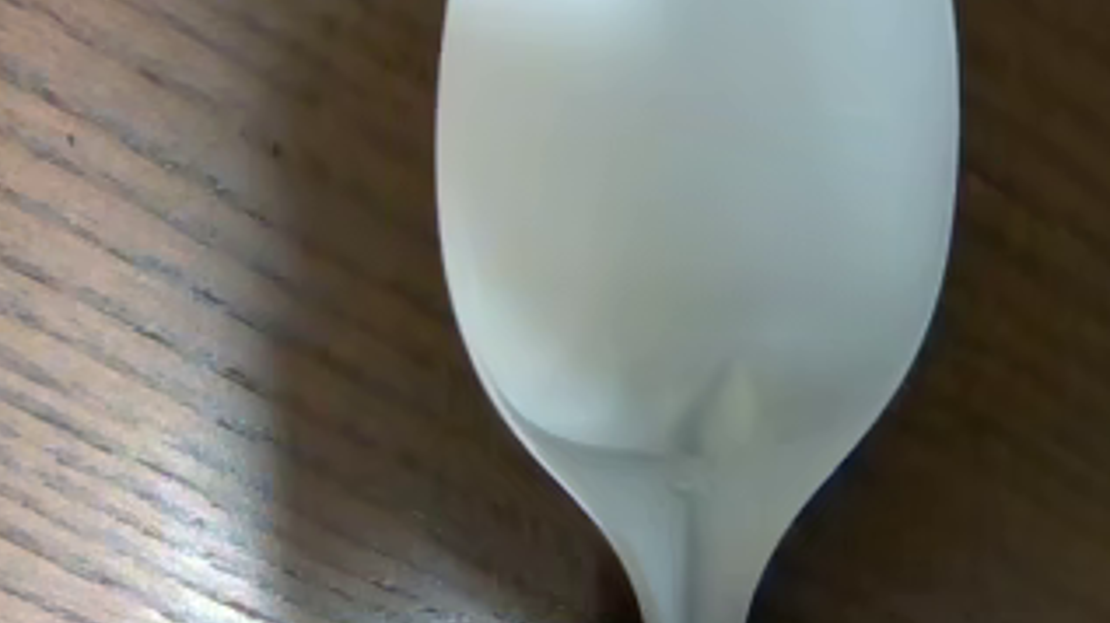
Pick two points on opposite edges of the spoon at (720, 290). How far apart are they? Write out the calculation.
Physical span: about 3.7 cm
Edges: (453, 290), (936, 290)
Span in the image = 936 - 453 = 483 px
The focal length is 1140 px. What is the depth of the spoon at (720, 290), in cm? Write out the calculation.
Depth = focal length * physical span / span in the image = 1140 * 3.7 / 483 = 8.7 cm
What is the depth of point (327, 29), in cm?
8.3
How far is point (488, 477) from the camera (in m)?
0.093
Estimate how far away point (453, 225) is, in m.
0.085
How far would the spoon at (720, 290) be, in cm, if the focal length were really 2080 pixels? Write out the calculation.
Depth = focal length * physical span / span in the image = 2080 * 3.7 / 483 = 15.9 cm
